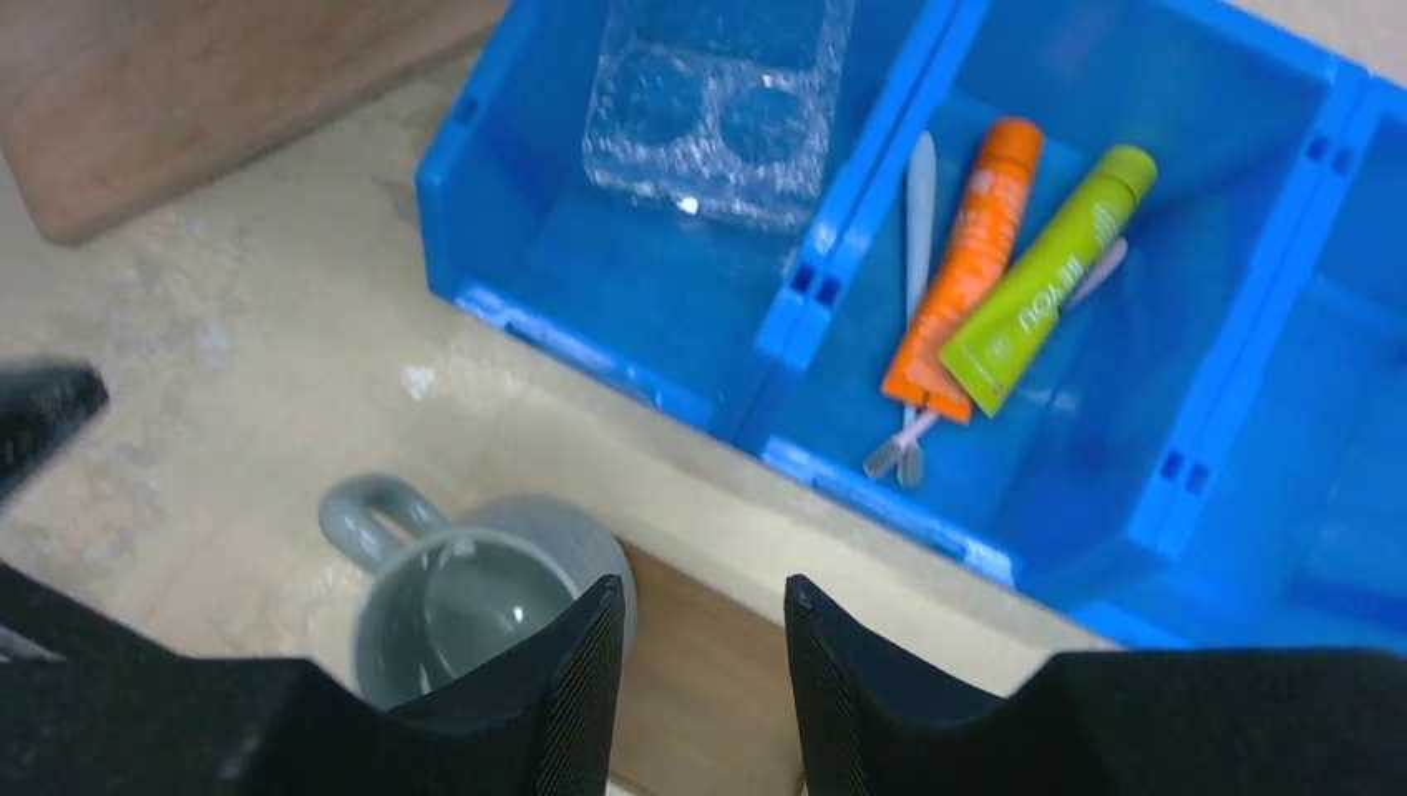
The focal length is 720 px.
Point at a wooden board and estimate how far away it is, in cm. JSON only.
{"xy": [158, 90], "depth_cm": 36.8}
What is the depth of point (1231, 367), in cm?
26.4
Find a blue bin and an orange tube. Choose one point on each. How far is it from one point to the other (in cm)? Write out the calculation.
Blue bin: pixel (1165, 75), depth ≈ 30.6 cm
Orange tube: pixel (921, 385), depth ≈ 35.5 cm
Gap across the image ≈ 16.1 cm
Depth gap = 35.5 - 30.6 = 4.9 cm
Distance = √(gap across the image² + depth gap²) = √(16.1² + 4.9²) = 16.8 cm
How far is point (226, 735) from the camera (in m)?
0.031
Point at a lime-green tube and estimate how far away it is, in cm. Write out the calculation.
Location: (989, 352)
Edges: (964, 388), (1131, 148)
Apparent size = √((1131 - 964)² + (388 - 148)²) = 292 px
Physical size ≈ 14.8 cm
Depth = focal length × physical size / apparent size = 720 × 14.8 / 292 = 36.5 cm
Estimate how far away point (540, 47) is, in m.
0.282
